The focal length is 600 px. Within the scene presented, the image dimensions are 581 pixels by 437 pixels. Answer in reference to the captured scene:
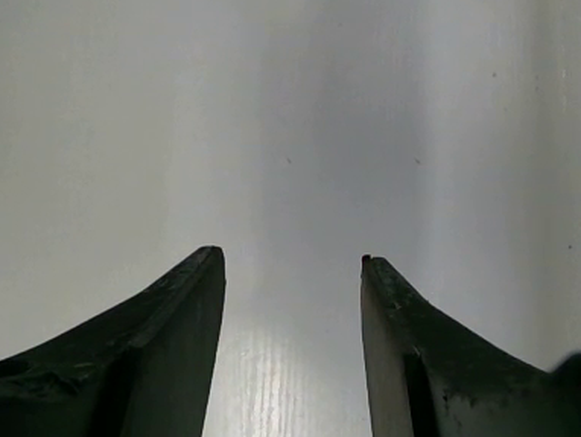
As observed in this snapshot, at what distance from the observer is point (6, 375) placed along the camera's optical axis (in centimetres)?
7.2

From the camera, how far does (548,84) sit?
0.37 metres

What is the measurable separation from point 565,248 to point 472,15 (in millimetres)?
157

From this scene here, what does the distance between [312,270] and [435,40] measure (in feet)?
0.54

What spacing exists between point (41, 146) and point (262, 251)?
153 millimetres

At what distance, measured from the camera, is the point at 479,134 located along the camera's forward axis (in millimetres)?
367

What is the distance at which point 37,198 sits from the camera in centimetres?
37.5

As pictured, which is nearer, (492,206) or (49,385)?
(49,385)

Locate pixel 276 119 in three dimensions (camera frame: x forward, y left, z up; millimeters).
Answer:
(372, 9, 62)

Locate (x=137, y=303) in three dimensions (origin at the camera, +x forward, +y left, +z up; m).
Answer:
(0.107, 0.027, -0.015)

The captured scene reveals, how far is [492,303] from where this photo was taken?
0.36 metres

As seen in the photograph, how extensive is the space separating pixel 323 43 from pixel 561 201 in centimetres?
17.9

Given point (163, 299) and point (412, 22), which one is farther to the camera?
point (412, 22)

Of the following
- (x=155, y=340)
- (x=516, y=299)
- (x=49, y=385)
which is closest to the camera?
(x=49, y=385)

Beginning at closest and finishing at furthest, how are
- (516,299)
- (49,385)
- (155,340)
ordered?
1. (49,385)
2. (155,340)
3. (516,299)

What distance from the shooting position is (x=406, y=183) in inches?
14.47

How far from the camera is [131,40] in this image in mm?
377

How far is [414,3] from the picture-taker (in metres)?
0.37

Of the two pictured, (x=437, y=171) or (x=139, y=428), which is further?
(x=437, y=171)

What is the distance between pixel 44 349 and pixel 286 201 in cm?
28.6

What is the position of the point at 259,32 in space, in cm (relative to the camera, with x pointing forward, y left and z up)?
(37.5, 1.9, 11.7)

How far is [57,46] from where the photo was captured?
1.242 feet

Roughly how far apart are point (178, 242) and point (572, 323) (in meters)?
0.25
